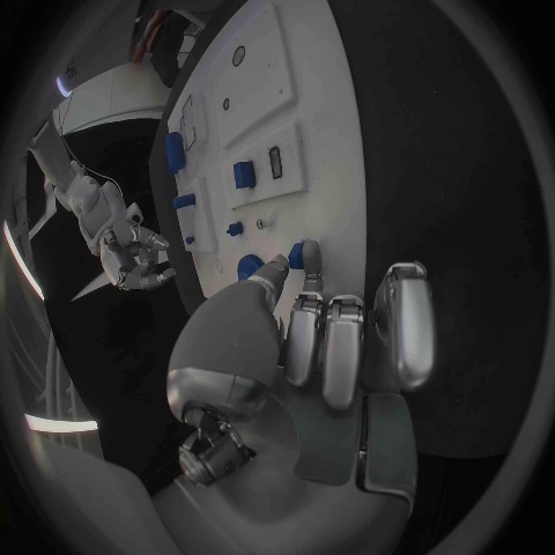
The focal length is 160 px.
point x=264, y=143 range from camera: 5.0 inches
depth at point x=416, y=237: 3.5 inches
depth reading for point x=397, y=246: 4.0 inches
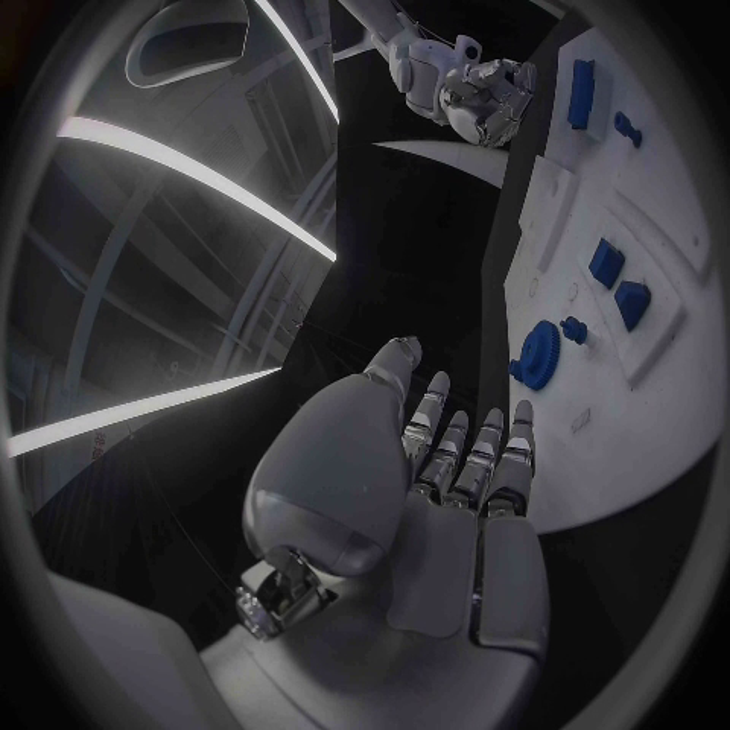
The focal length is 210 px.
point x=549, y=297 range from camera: 6.7 inches
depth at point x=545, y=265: 7.0 inches
